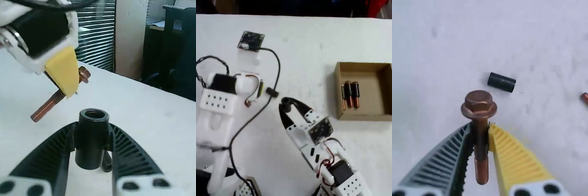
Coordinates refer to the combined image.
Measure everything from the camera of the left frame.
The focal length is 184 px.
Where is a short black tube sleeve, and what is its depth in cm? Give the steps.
Location: (92, 140)
Opposite edges: (90, 169), (92, 108)
Apparent span = √((92 − 90)² + (169 − 108)²) = 61 px
Actual span ≈ 4.4 cm
Distance from the camera = focal length × actual span / apparent span = 184 × 4.4 / 61 = 13.3 cm
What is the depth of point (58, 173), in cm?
8.6
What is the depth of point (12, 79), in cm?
47.9
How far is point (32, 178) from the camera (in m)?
0.08
